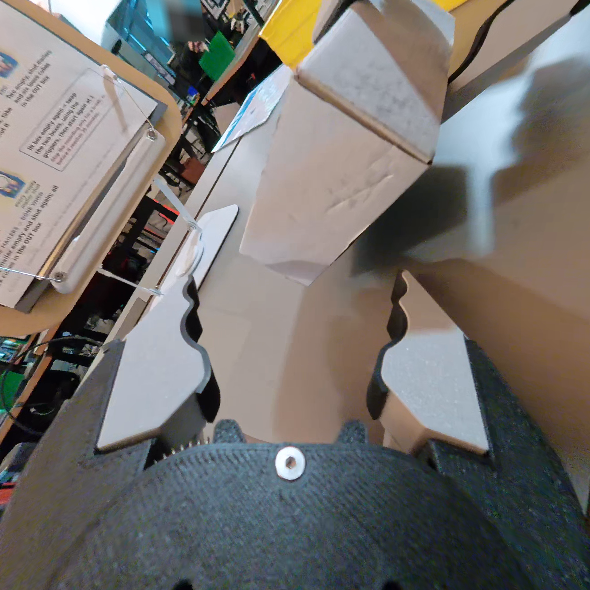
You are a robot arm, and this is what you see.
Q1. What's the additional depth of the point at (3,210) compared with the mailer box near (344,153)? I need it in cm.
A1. About 16.1 centimetres.

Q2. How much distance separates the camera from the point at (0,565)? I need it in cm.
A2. Roughly 4.1 centimetres.

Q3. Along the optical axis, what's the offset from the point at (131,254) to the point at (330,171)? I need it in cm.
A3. Depth difference is -209.2 centimetres.

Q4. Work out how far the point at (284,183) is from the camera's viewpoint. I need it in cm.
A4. That's 10.1 centimetres.

